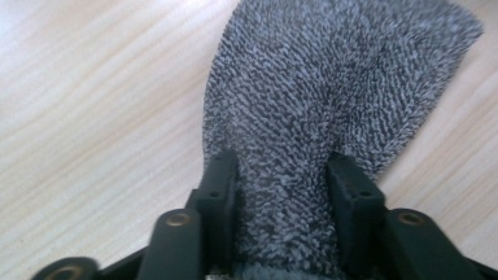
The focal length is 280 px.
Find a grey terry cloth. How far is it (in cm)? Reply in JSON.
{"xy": [332, 70], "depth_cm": 10.1}
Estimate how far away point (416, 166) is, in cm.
12.3
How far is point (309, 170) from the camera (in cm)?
8.8
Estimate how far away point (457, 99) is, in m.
0.129
